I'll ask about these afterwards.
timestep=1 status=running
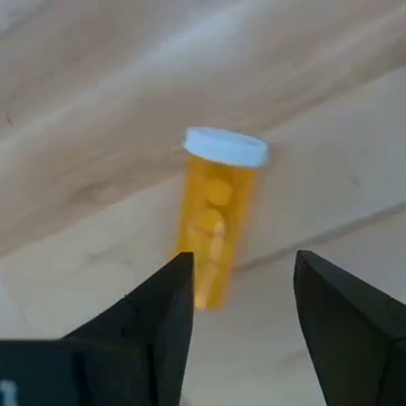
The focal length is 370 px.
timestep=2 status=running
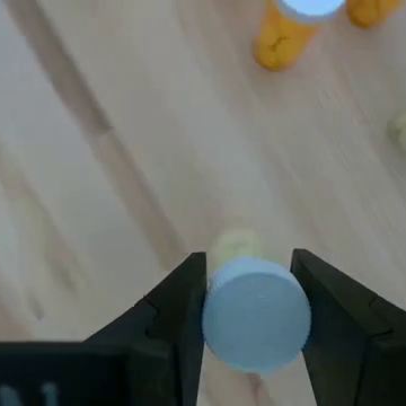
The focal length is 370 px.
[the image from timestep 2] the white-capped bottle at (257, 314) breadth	2.4 centimeters.
